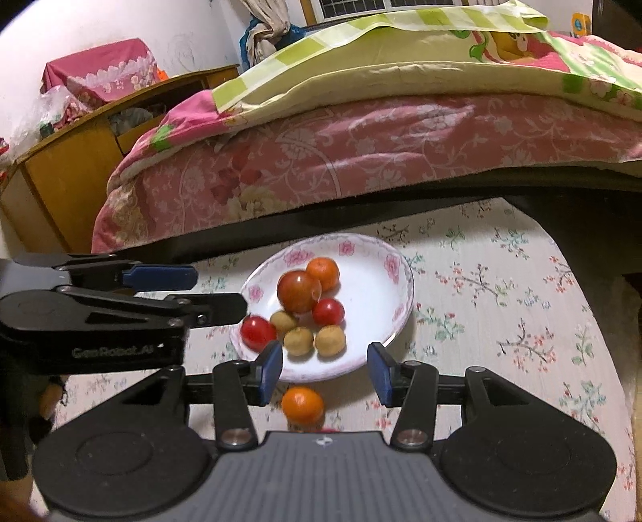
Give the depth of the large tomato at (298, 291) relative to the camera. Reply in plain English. The estimated depth of the large tomato at (298, 291) from the camera is 26.6 cm.
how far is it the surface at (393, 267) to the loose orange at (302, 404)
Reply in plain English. Between the surface at (393, 267) and the loose orange at (302, 404), the distance is 15.4 cm.
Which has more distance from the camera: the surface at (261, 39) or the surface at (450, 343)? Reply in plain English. Between the surface at (450, 343) and the surface at (261, 39), the more distant from the lens is the surface at (261, 39).
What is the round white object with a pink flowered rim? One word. Plate
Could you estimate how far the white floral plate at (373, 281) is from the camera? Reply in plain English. The distance between the lens and the white floral plate at (373, 281) is 29.9 cm.
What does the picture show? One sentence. A black robotic gripper reaches toward a floral-rimmed plate of small fruits on a flower-patterned cloth, with a bed behind it.
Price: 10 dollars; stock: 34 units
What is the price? 10 dollars
